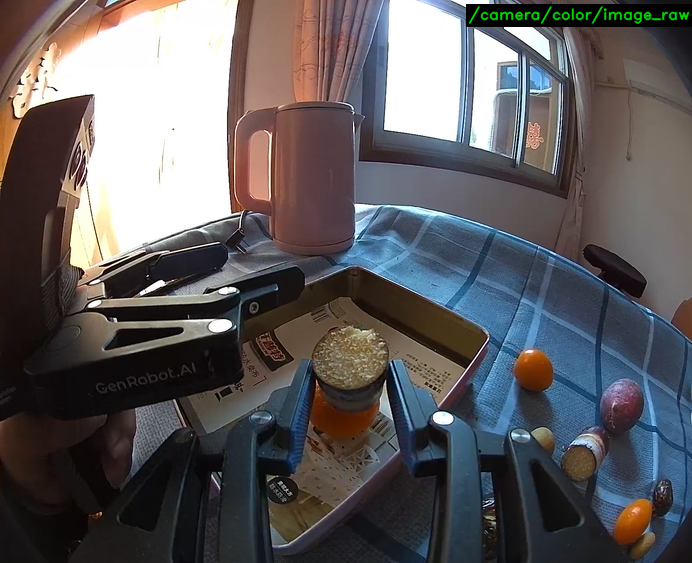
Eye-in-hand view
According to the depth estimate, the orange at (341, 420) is 5.1 inches from the camera.
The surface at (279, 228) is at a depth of 15.6 inches.
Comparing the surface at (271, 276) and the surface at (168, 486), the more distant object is the surface at (271, 276).
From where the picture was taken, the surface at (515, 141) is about 51.0 inches away.
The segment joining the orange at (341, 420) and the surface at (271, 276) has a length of 3.2 inches.
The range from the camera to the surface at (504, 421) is 6.5 inches.
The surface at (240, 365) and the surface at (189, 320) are 1.0 inches apart.
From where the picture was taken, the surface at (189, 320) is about 3.1 inches away.
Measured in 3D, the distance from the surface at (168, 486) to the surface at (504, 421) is 8.3 inches.
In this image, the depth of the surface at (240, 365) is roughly 2.9 inches.
